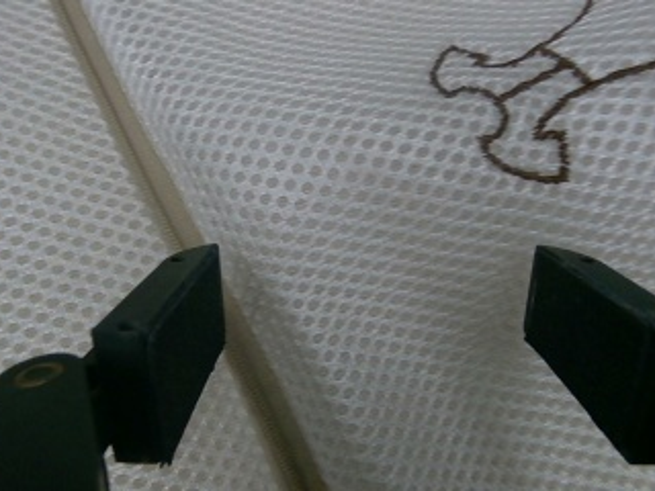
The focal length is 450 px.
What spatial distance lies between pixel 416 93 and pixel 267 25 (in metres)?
0.056

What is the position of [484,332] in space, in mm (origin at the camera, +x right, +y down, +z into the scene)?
(45, 25, 128)

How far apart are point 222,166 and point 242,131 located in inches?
0.49

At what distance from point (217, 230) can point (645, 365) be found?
0.362ft

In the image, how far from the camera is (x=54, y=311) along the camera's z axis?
13.4 cm

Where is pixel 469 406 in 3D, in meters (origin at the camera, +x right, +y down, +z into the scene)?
(0.041, 0.046, 0.127)

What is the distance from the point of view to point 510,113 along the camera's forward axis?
5.27 inches

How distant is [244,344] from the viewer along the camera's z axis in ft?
0.408

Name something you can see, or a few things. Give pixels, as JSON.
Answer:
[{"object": "mesh", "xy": [365, 205]}]

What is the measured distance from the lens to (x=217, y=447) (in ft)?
0.421

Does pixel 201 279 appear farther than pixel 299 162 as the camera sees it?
No

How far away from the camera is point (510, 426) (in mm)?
125

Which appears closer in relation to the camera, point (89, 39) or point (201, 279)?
point (201, 279)

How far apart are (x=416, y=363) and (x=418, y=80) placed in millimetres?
87

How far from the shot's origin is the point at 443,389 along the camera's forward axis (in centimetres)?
12.8

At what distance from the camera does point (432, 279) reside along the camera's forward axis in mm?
130

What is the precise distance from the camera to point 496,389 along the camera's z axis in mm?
127

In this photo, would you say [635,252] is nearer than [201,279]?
No
